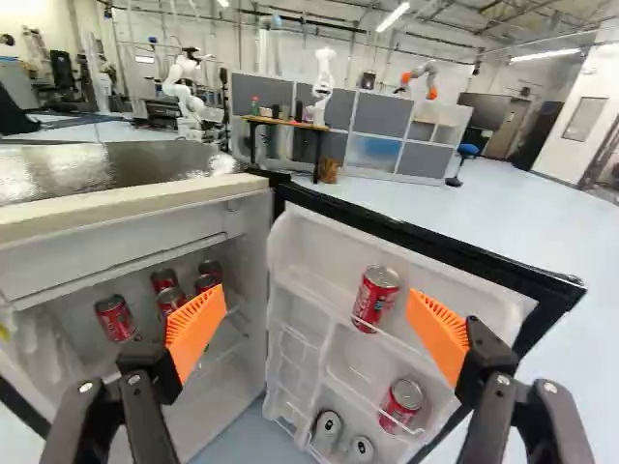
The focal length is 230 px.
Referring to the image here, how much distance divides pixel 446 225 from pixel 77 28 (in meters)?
8.764

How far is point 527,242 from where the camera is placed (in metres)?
2.321

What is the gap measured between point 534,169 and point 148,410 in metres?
8.718

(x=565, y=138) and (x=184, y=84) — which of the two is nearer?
(x=184, y=84)

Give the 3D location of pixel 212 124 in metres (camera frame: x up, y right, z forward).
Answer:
(1.378, -1.241, 2.632)

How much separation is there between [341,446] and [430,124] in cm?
391.4

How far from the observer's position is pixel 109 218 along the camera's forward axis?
0.283m

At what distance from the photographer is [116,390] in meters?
0.101

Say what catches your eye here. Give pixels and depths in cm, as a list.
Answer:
- open fridge door [415, 235]: 31.6 cm

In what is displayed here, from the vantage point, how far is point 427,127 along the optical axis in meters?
3.380

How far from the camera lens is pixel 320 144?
3091mm

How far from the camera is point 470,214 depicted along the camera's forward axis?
2.852 metres

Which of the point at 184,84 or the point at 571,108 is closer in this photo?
the point at 184,84

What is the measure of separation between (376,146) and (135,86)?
6.467 metres

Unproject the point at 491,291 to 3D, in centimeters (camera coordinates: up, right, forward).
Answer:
(-5.7, 20.5, 27.3)

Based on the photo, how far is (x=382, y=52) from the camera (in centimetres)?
667.5

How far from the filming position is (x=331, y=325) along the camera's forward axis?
1.411 feet

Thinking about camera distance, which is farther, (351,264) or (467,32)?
(467,32)
